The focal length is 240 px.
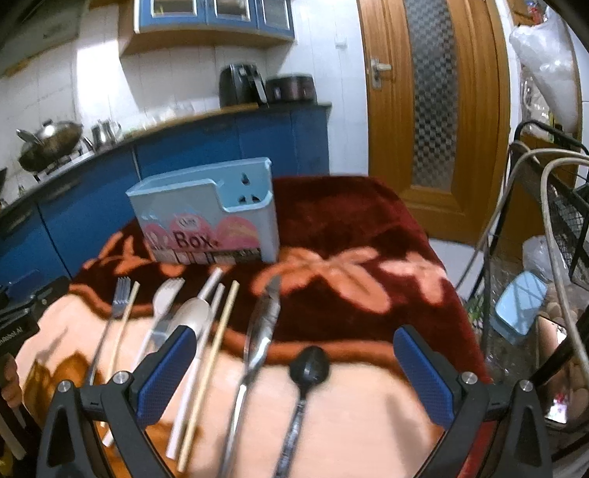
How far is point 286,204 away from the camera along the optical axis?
0.424 metres

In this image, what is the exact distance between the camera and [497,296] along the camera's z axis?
0.805 feet

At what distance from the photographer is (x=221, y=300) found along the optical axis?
0.751 ft

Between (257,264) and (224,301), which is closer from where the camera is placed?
(224,301)

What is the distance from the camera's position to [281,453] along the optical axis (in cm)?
10.4

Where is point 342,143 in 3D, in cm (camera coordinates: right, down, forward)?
(32.3, -65.5, 152.0)

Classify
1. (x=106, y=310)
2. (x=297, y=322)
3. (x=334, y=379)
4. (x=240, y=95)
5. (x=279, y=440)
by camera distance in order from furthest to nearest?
(x=240, y=95) > (x=106, y=310) > (x=297, y=322) > (x=334, y=379) > (x=279, y=440)

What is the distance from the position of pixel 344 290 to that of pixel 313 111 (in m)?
1.392

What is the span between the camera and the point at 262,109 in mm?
1001

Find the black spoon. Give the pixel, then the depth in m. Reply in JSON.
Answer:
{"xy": [307, 372], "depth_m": 0.147}

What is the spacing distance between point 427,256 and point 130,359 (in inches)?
13.97

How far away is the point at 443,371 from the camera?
6.3 cm

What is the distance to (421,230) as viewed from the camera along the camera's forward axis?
0.318m

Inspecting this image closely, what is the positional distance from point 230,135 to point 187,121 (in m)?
0.228

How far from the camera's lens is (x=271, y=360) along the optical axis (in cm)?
16.8

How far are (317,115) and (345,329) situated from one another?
1479mm

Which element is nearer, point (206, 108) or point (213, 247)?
point (213, 247)

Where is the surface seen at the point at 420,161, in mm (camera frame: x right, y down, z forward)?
(693, -440, 1147)

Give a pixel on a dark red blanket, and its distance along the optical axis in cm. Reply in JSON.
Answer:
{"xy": [344, 221], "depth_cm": 34.7}
